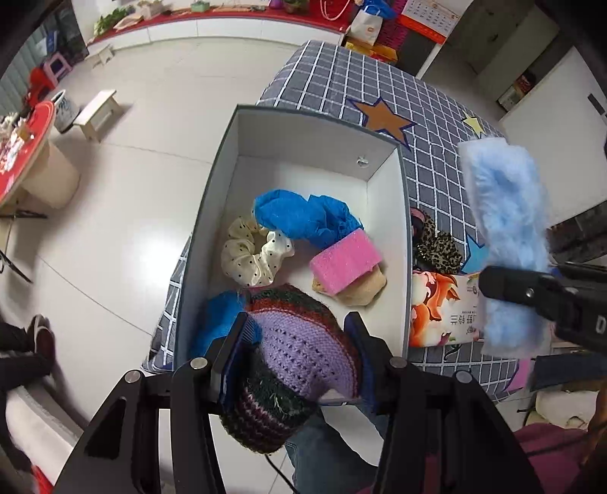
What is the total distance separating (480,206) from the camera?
0.319 feet

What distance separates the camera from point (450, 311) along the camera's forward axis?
0.243 meters

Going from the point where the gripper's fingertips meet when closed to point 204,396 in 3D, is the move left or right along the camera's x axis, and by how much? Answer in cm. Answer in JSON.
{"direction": "left", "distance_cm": 3.1}

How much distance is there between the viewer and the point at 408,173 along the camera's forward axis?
363 mm

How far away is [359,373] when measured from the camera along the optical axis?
80mm

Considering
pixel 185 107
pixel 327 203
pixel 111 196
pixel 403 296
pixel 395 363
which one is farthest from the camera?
pixel 185 107

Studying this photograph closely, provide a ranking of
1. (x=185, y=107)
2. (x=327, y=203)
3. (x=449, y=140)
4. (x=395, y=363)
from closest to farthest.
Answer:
(x=395, y=363), (x=327, y=203), (x=449, y=140), (x=185, y=107)

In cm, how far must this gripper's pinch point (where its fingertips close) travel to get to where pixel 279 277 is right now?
15.2

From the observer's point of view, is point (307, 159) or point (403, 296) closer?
point (403, 296)

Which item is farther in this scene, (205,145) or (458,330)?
(205,145)

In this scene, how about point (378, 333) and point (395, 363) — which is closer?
point (395, 363)

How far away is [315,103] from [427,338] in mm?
418

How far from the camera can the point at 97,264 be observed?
74.4cm

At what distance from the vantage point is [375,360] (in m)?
0.079

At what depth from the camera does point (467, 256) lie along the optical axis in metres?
0.347

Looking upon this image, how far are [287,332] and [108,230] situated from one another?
1106 millimetres

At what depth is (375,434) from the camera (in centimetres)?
75.3

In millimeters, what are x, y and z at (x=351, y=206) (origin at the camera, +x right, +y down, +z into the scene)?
(77, -75, 326)

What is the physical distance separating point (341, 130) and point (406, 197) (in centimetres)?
11.3

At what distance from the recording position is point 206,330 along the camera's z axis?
204mm

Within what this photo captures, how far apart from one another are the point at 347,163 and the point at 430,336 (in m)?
0.255

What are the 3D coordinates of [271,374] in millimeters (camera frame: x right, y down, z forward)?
(-10, 43, 79)

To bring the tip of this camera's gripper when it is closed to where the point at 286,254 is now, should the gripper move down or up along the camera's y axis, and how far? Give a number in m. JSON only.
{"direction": "up", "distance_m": 0.040}

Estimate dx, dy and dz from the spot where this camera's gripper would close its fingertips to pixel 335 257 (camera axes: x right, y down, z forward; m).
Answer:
(0.039, -0.036, 0.107)

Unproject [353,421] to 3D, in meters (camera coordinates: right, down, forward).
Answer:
(0.225, 0.651, 0.754)

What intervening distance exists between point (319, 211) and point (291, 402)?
0.181 metres

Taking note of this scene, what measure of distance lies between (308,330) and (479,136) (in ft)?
2.510
